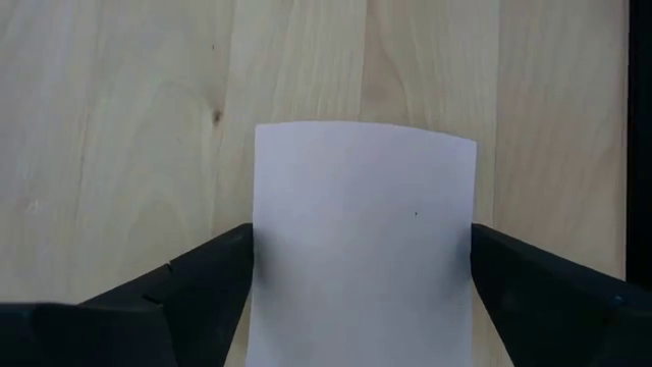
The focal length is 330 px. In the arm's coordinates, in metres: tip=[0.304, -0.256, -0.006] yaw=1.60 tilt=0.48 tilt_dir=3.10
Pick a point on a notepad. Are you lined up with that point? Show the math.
Notepad: pixel (364, 194)
Going straight down, the gripper lands at: (359, 244)
Gap right in the picture ≈ -0.002 m
Gap up in the picture ≈ 0.014 m
Picture right, in the arm's axes = (cos(yaw), sin(yaw)) = (cos(1.60), sin(1.60)) = (-0.029, 1.000)
Picture up, in the arm's axes = (-sin(yaw), cos(yaw)) = (-1.000, -0.029)
Move = gap right × picture right + gap up × picture up = -0.002 × (-0.029, 1.000) + 0.014 × (-1.000, -0.029) = (-0.014, -0.002) m
New position = tip + move = (0.304, -0.256) + (-0.014, -0.002) = (0.290, -0.258) m
Length of the move = √((-0.014)² + (-0.002)²) = 0.014 m
Lined up (within 0.02 m)? 0.014 < 0.02, so yes
